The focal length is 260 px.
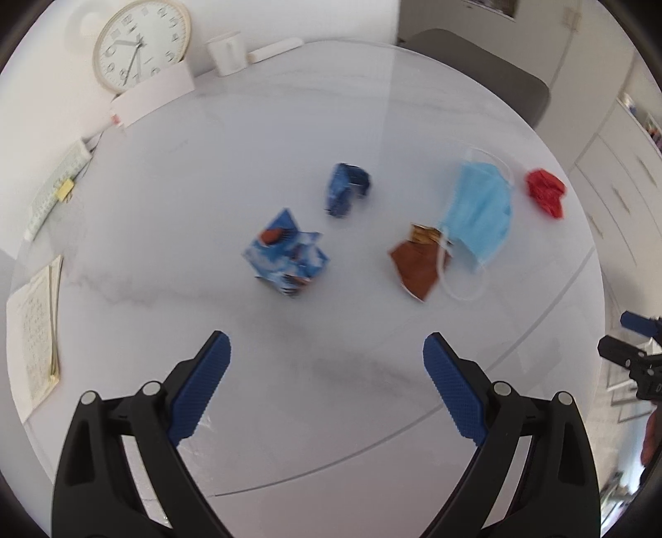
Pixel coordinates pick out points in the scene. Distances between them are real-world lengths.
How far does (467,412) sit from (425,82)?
1.791ft

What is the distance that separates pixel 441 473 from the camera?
152 millimetres

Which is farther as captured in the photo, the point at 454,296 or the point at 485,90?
the point at 485,90

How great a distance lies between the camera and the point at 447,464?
6.10 inches

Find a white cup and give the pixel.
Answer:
(228,52)

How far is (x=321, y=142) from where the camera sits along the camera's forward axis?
0.986ft

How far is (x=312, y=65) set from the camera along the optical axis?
0.415m

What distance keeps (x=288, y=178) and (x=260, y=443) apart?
271 mm

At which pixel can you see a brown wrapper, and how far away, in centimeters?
[418, 263], 21.4 centimeters

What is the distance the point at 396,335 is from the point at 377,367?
0.031 m

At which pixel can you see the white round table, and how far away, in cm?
[331, 414], 18.1 cm

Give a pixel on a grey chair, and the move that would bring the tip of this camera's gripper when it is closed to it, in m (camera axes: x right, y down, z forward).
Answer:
(497,87), offset (0.405, -0.467, 0.254)

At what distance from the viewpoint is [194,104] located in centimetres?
38.0

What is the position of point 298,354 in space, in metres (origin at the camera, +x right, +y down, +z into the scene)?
(-0.023, 0.070, 0.201)

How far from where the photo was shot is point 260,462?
164mm

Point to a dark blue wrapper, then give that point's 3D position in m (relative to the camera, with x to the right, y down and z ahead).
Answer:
[346,193], at (0.019, -0.072, 0.235)

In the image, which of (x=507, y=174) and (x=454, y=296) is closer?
(x=454, y=296)

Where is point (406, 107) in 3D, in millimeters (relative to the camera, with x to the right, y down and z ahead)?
(127, -261, 337)

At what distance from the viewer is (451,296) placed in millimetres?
216

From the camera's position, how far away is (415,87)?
36.9cm

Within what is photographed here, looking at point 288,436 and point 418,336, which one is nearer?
point 288,436

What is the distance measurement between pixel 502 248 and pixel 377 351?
0.595 ft

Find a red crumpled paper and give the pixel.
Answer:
(545, 191)
